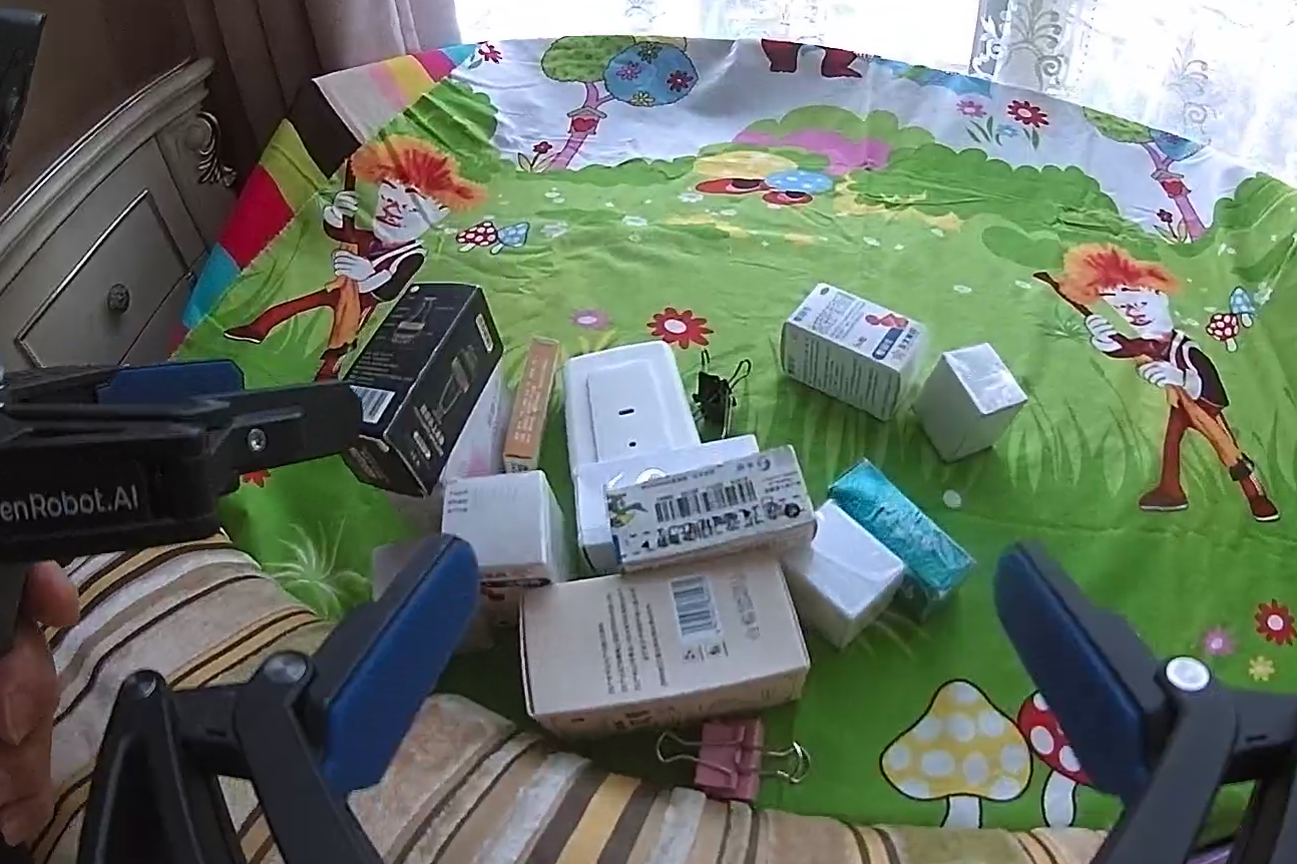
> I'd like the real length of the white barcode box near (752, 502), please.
7 cm
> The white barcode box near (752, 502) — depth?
22 cm
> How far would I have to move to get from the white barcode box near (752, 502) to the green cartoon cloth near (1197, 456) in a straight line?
29 cm
